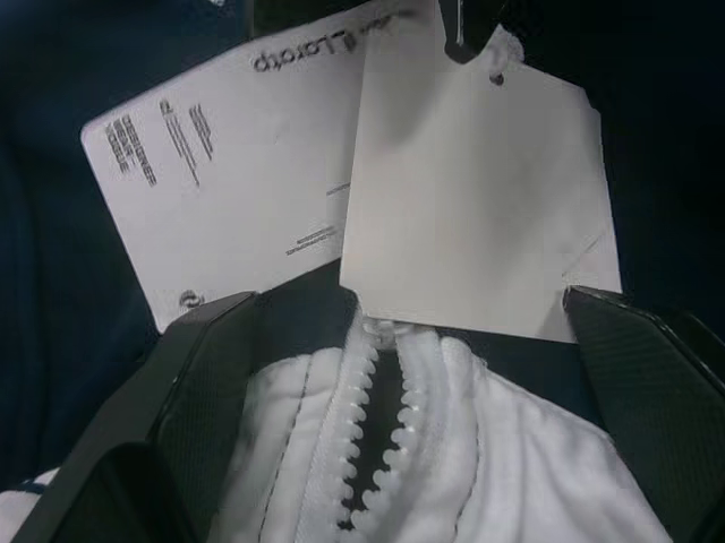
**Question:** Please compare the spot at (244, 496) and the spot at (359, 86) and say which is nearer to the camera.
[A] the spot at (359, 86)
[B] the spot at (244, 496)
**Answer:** [B] the spot at (244, 496)

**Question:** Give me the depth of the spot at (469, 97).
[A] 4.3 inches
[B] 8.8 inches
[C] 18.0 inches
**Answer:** [A] 4.3 inches

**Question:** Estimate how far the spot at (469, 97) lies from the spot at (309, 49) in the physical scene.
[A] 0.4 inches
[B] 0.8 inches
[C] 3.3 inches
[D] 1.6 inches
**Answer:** [D] 1.6 inches

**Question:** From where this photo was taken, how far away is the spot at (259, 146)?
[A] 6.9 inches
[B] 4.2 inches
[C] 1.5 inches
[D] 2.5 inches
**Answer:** [B] 4.2 inches

